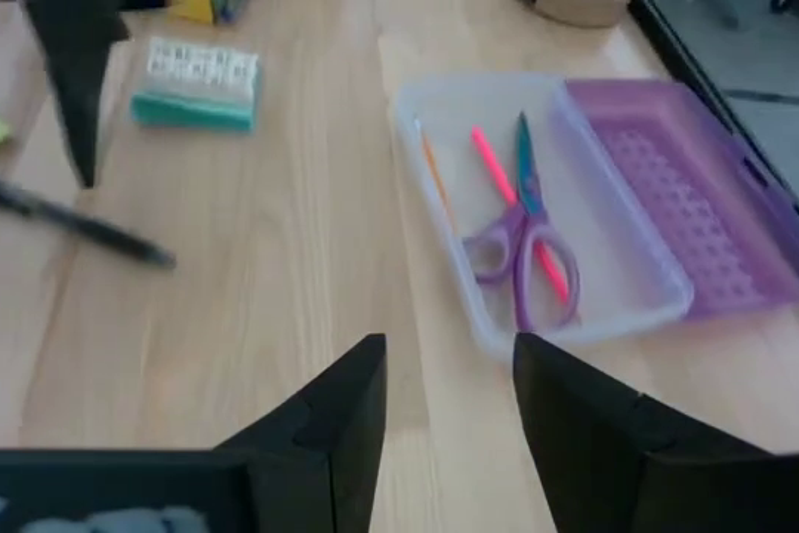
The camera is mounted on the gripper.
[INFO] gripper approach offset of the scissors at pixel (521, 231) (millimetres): 197
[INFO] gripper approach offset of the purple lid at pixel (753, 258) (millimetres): 234
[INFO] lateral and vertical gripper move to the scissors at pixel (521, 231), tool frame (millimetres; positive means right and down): +63, +29
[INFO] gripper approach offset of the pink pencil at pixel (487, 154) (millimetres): 265
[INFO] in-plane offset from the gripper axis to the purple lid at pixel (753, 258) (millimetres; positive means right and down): +245, +59
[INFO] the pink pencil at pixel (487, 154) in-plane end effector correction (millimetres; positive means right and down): +50, -11
